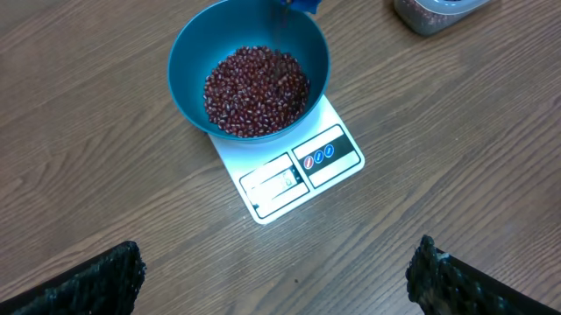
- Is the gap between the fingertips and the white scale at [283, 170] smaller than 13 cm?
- No.
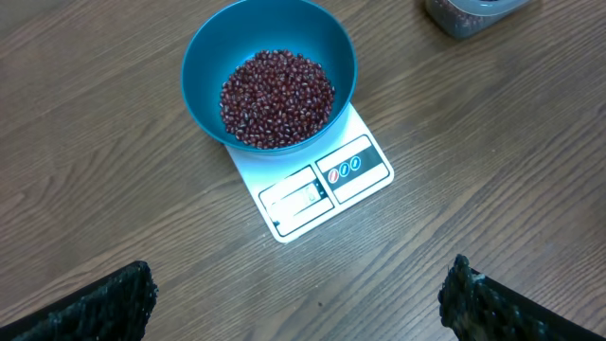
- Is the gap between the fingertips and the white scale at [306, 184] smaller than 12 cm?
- No.
